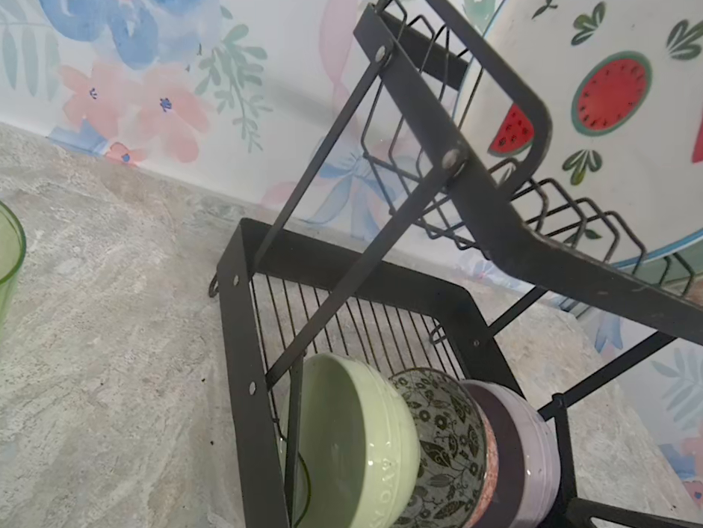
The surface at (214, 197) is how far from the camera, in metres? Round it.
0.54 metres
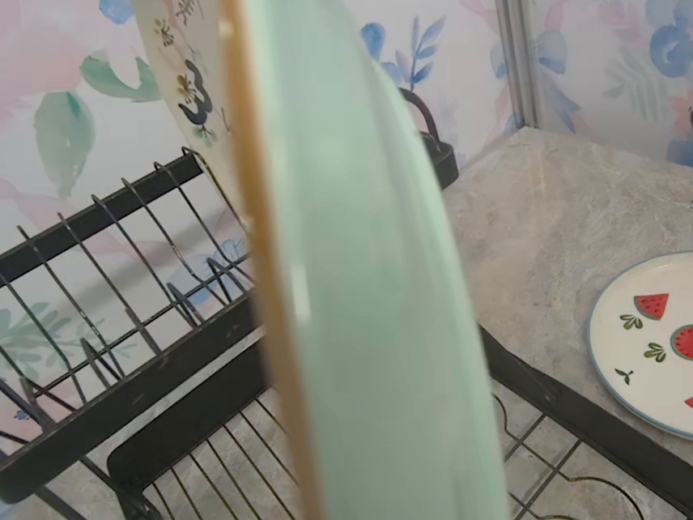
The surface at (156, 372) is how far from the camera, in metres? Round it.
0.26 metres
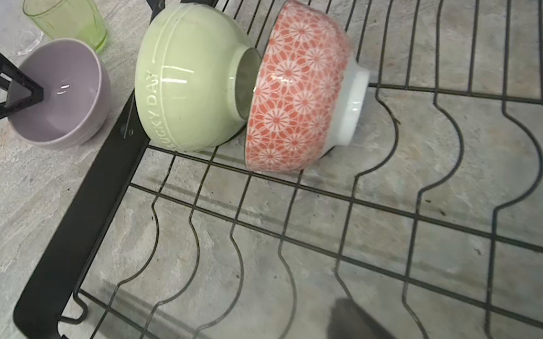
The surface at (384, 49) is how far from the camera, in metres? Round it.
0.34 metres
